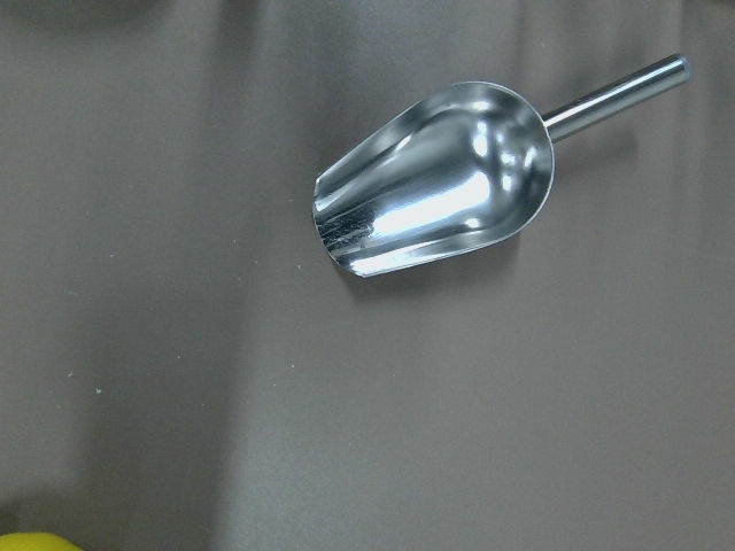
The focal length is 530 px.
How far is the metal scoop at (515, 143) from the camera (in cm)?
32.0
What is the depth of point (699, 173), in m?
0.375
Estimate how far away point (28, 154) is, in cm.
32.8
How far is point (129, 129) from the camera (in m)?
0.335
